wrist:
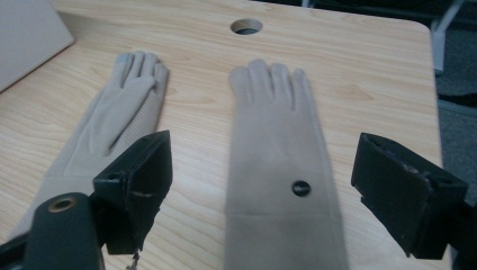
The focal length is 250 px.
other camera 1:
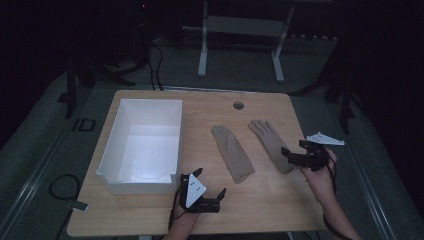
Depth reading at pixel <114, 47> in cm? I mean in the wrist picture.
I'd say 36.1 centimetres.
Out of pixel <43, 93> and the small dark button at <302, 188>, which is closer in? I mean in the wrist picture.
The small dark button at <302, 188> sits closer.
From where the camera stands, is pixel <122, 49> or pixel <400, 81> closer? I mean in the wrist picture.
The nearer one is pixel <400, 81>.
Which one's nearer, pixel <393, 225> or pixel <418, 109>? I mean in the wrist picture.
Pixel <393, 225> is closer.
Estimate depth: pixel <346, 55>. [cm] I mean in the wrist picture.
About 31.5 centimetres.
